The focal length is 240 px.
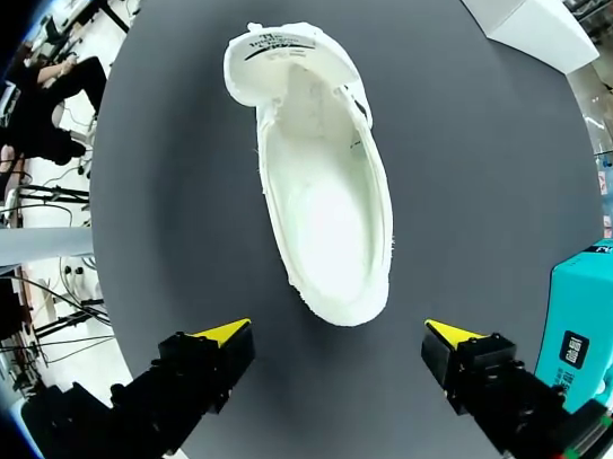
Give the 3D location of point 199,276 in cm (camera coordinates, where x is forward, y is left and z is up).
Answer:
(24.2, 12.1, -5.1)

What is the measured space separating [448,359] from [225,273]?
0.221 metres

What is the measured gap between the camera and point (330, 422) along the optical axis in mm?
236

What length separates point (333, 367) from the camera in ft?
0.769

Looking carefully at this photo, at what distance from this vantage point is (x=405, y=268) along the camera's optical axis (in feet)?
0.752

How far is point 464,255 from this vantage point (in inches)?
8.84

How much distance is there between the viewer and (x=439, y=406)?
22.7 cm

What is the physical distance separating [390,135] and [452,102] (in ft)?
0.352

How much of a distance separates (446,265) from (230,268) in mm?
234

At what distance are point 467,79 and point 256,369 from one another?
18.30 inches

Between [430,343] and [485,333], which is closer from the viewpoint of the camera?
[430,343]

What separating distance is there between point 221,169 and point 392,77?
8.78 inches

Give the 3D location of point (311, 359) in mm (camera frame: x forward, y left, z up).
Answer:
(236, -1, -144)

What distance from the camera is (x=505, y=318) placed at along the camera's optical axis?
221 mm

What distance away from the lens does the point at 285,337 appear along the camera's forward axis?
0.237m

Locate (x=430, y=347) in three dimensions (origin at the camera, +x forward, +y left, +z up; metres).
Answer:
(0.092, -0.058, -0.057)

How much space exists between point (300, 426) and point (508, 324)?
0.323 metres

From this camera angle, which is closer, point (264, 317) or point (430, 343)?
point (430, 343)

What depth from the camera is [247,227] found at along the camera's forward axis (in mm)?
238

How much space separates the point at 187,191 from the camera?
0.241m
